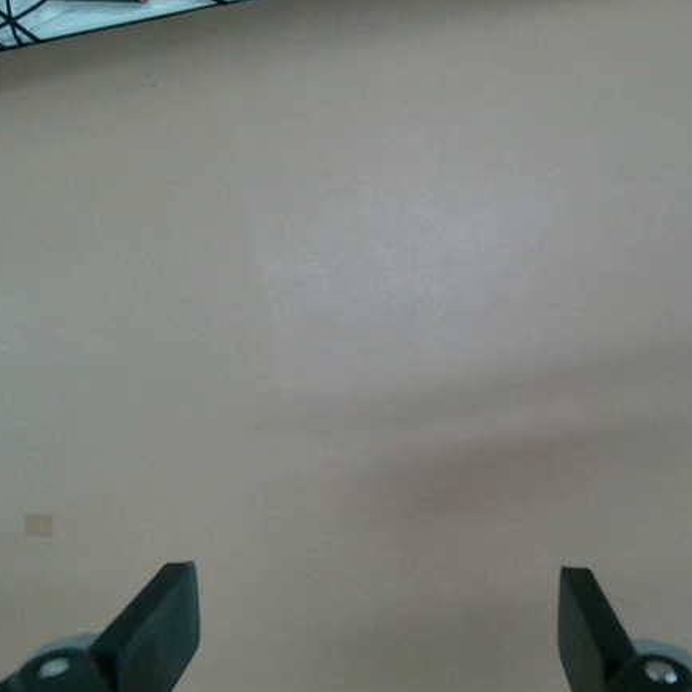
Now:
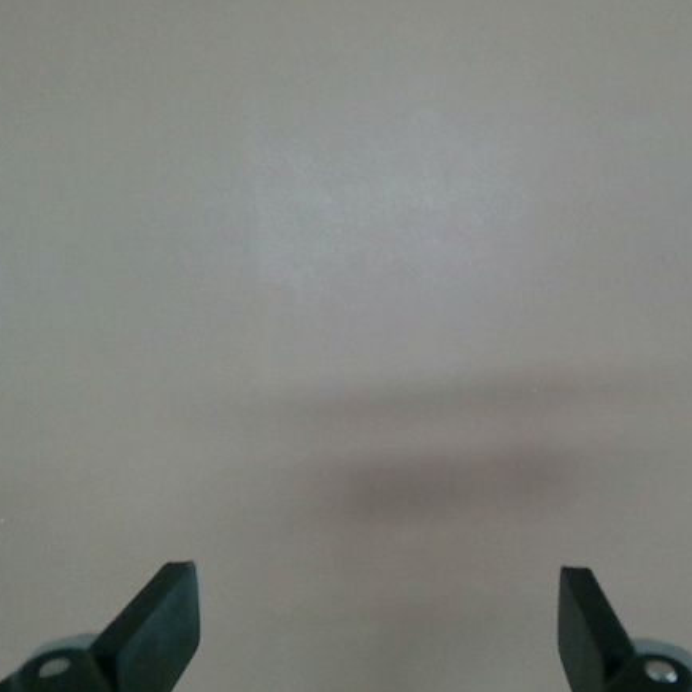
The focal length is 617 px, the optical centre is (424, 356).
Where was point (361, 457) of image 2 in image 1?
[401, 538]
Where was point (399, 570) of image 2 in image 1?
[451, 642]
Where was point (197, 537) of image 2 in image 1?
[258, 628]
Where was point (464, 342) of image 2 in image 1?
[485, 417]
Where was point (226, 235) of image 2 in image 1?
[251, 346]
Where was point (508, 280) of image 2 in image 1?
[520, 353]
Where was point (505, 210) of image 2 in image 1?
[508, 288]
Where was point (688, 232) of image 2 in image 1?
[691, 284]
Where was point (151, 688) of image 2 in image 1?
on the gripper
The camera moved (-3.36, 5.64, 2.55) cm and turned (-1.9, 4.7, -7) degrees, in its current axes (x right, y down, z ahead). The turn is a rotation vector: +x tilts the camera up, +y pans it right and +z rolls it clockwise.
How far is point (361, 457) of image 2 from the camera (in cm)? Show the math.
Match in image 1: (401, 538)
Lens distortion: small
Without the rotation = (401, 538) rotated by (1.9, -4.7, 7) degrees = (330, 510)
Disparity in y = 510 - 457 = 53 px
Pixels from centre = 510 - 356 = 154 px
Depth = (focal length * move down - pixels from centre * move ahead) / disparity = (617 * 5.64 - 154 * 2.55) / 53 = (3479.88 - 392.7) / 53 = 3087.18 / 53 = 58.2 cm
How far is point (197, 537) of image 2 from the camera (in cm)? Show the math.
Match in image 1: (258, 628)
Lens distortion: small
Without the rotation = (258, 628) rotated by (1.9, -4.7, 7) degrees = (174, 586)
Disparity in y = 586 - 537 = 49 px
Pixels from centre = 586 - 356 = 230 px
Depth = (focal length * move down - pixels from centre * move ahead) / disparity = (617 * 5.64 - 230 * 2.55) / 49 = (3479.88 - 586.5) / 49 = 2893.38 / 49 = 59.0 cm
